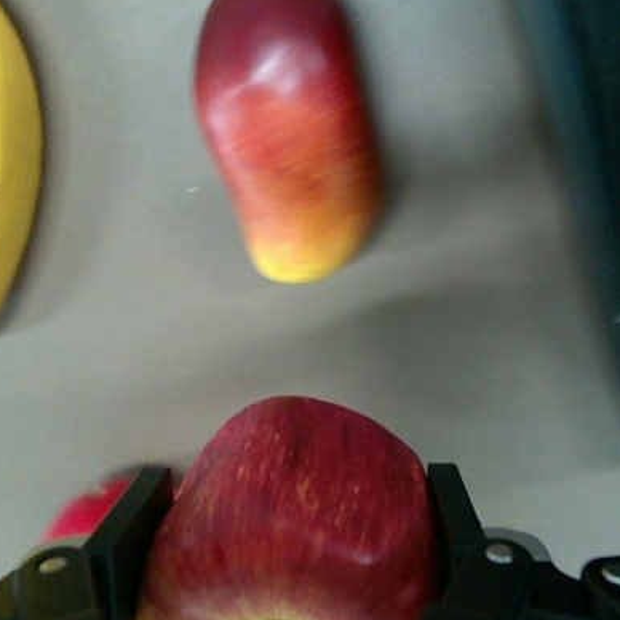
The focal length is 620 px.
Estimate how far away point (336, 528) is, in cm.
11.9
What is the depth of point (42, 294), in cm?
30.1
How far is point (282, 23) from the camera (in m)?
0.198
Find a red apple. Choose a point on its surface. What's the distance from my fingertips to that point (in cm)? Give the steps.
Where the fingertips would meet: at (300, 492), depth ≈ 16.4 cm
Red apple: at (299, 529), depth ≈ 11.9 cm
Ahead = object depth - fingertip depth = 11.9 - 16.4 = -4.5 cm
Right of the fingertips ≈ 0.3 cm
Down from the fingertips ≈ -1.0 cm
Straight-line distance = √(ahead² + right² + down²) = √((-4.5)² + 0.3² + (-1.0)²) = 4.6 cm
